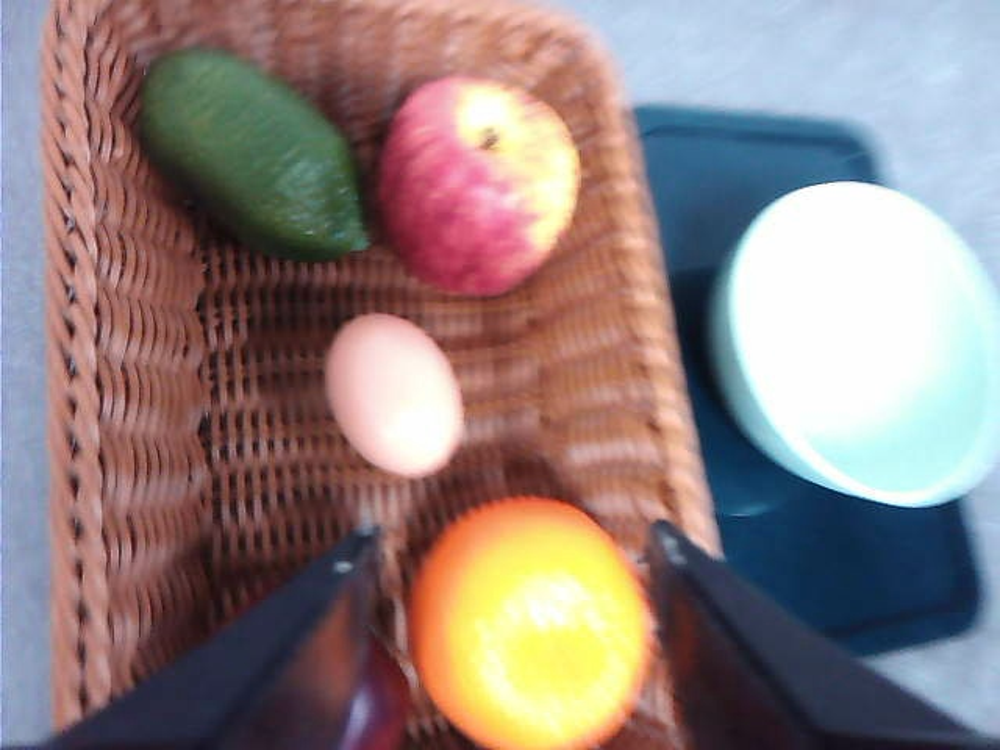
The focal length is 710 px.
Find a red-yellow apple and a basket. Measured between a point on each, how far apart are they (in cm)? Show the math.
Red-yellow apple: pixel (480, 163), depth ≈ 23.1 cm
Basket: pixel (207, 475), depth ≈ 24.8 cm
Difference in the image plane ≈ 14.2 cm
Depth difference = 24.8 − 23.1 = 1.7 cm
Distance = √(difference in the image plane² + depth difference²) = √(14.2² + 1.7²) = 14.3 cm
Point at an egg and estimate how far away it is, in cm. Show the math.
Position in the image: (394, 394)
Edges: (356, 319), (432, 472)
Size in the image = √((432 − 356)² + (472 − 319)²) = 171 px
Actual size ≈ 5.9 cm
Distance = focal length × actual size / size in the image = 710 × 5.9 / 171 = 24.5 cm
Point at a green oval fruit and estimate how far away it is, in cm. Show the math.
Position in the image: (227, 132)
Edges: (211, 209), (306, 102)
Size in the image = √((306 − 211)² + (209 − 102)²) = 143 px
Actual size ≈ 4.8 cm
Distance = focal length × actual size / size in the image = 710 × 4.8 / 143 = 23.8 cm
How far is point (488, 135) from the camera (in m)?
0.238
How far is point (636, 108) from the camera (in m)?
0.354
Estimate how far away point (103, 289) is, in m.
0.210
